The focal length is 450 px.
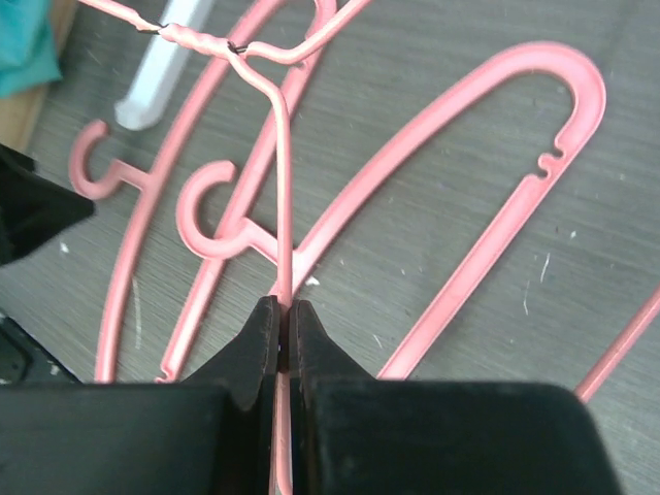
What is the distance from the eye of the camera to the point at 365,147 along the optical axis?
0.329 meters

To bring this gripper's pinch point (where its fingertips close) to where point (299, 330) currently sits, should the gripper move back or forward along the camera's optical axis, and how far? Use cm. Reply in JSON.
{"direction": "back", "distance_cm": 4.1}

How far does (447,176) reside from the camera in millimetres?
305

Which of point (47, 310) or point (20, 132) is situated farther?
point (20, 132)

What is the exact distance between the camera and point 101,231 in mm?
418

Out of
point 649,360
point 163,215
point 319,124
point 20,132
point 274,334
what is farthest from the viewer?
point 20,132

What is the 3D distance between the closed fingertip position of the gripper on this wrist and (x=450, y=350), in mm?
176

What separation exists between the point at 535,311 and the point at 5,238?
1.104ft

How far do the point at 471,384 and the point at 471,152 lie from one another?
0.288m

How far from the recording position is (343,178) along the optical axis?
332 millimetres

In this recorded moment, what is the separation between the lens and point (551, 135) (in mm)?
286

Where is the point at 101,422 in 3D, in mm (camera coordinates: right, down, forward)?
(-17, 13, 31)

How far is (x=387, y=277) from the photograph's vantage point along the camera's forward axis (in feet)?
1.023

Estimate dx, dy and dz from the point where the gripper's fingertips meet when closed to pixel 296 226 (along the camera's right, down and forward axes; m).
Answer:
(-0.011, -0.036, 0.194)

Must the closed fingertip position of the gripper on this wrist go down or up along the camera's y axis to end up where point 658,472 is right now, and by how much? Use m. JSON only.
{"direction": "down", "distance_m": 0.099}

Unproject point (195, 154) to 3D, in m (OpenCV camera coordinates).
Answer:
(-0.119, -0.083, 0.386)

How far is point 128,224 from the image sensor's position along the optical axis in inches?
16.01

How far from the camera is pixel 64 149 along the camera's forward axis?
0.452 m

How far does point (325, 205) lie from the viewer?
1.101 ft

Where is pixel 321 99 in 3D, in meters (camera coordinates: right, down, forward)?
(-0.007, -0.115, 0.347)

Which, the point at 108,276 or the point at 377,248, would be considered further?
the point at 108,276

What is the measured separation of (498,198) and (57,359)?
0.430m

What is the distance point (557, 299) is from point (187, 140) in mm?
314

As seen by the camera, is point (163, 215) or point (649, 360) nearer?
point (649, 360)

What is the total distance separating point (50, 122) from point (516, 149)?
0.466m

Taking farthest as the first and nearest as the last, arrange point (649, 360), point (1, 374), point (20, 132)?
1. point (20, 132)
2. point (1, 374)
3. point (649, 360)

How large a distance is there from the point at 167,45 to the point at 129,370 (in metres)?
0.295
